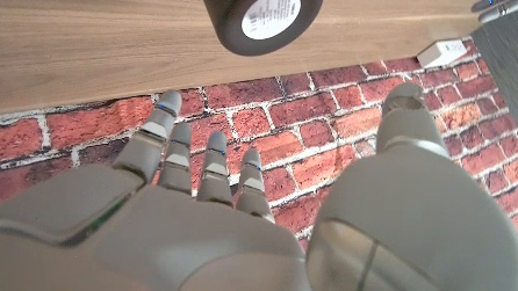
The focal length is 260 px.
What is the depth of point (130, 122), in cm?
48.7
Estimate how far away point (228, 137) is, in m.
0.543
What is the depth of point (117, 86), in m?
0.454
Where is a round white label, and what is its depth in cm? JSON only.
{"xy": [273, 7], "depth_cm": 15.5}
